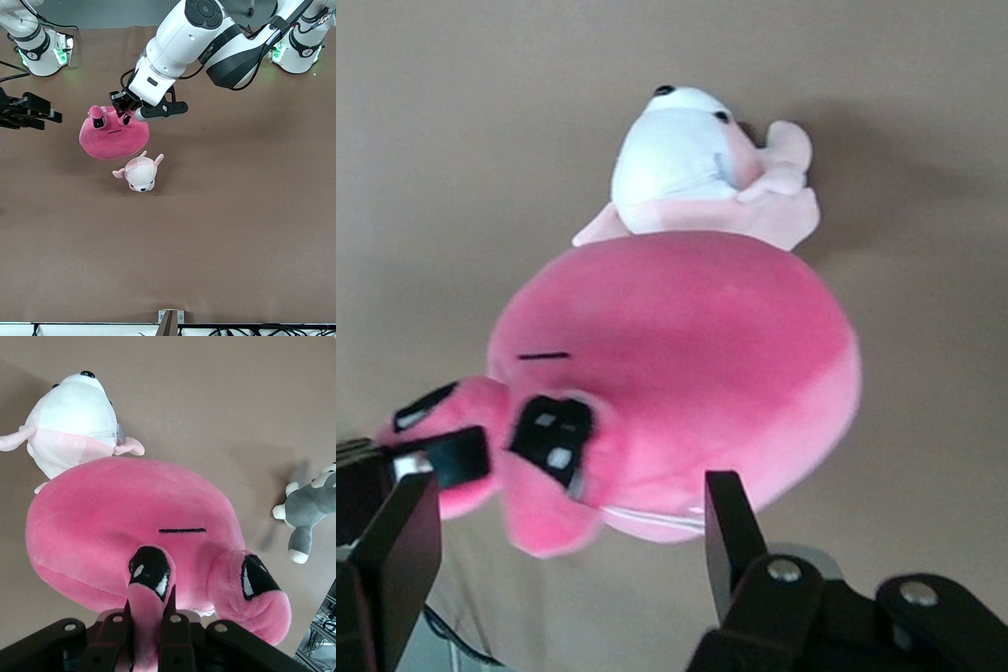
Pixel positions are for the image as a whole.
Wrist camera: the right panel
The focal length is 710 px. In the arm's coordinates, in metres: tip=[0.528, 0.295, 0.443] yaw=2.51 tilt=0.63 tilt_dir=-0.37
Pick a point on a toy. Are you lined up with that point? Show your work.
Toy: at (703, 360)
Going straight down, the gripper lands at: (703, 389)
Offset right in the picture ≈ -0.006 m
Offset up in the picture ≈ 0.004 m
Picture right, in the arm's axes = (cos(yaw), sin(yaw)) = (cos(2.51), sin(2.51)) = (-0.807, 0.590)
Picture up, in the arm's axes = (-sin(yaw), cos(yaw)) = (-0.590, -0.807)
Move = offset right × picture right + offset up × picture up = -0.006 × (-0.807, 0.590) + 0.004 × (-0.590, -0.807) = (0.002, -0.007) m
Goal = tip + move = (0.528, 0.295) + (0.002, -0.007) = (0.530, 0.288) m
Length of the move = √(0.002² + (-0.007)²) = 0.007 m
Lined up (within 0.02 m)? 0.007 < 0.02, so yes
